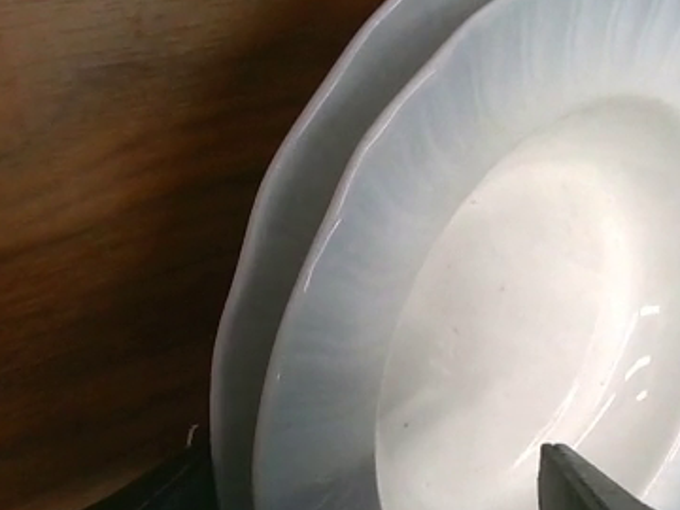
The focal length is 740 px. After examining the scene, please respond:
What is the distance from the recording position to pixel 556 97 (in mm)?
137

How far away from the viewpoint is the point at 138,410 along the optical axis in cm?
16.5

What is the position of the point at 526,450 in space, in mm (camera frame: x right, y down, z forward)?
(52, 54, 197)

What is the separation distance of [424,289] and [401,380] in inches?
0.85

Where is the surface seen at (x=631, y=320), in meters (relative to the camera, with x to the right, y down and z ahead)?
(0.083, 0.018, 0.201)

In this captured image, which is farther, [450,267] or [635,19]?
[450,267]

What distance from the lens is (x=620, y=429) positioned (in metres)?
0.205

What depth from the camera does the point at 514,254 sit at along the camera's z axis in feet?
0.575

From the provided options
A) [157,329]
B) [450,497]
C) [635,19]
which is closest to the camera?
[635,19]

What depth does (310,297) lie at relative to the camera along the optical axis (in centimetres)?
11.3

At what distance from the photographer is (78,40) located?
0.464 ft

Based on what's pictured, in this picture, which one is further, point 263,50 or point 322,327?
point 263,50

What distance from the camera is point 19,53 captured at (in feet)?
0.451

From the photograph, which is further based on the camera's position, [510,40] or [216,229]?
[216,229]

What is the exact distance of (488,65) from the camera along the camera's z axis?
0.403 ft

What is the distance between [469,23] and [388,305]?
4.7 cm

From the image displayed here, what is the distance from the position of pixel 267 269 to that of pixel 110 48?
0.055 m

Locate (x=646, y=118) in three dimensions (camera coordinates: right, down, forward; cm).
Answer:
(6.9, -3.1, 16.2)

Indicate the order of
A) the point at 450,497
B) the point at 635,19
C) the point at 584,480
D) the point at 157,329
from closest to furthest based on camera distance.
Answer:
the point at 584,480 < the point at 635,19 < the point at 157,329 < the point at 450,497

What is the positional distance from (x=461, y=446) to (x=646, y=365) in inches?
2.51

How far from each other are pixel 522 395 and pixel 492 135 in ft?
0.290

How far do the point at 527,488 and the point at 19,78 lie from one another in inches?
6.09

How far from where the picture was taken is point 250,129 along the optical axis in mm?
161
